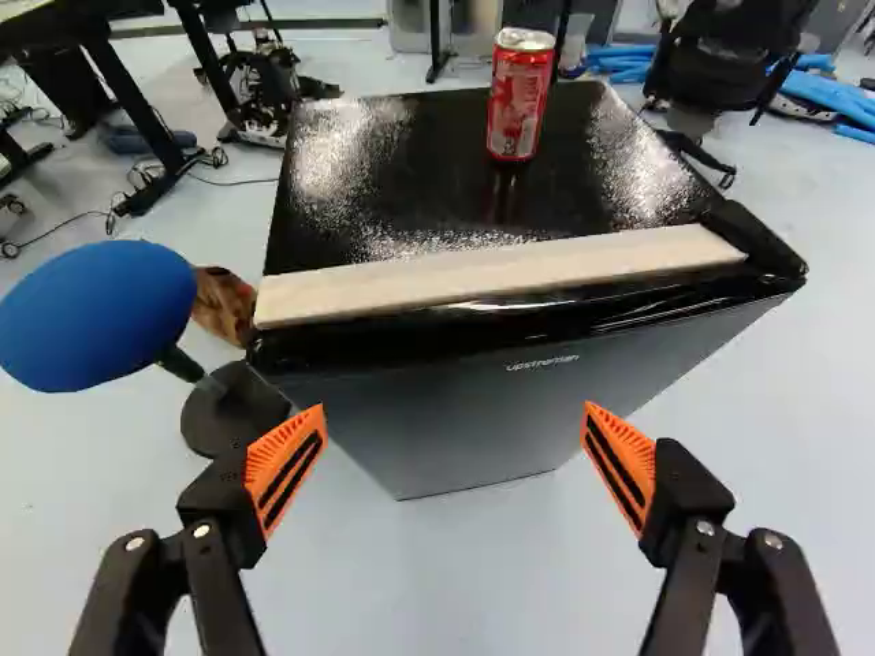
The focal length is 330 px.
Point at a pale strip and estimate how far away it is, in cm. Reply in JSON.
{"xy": [498, 274], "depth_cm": 28.0}
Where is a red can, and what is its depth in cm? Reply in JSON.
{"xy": [520, 96], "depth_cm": 31.7}
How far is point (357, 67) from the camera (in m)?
2.527
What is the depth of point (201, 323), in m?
1.170
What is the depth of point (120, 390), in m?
1.070
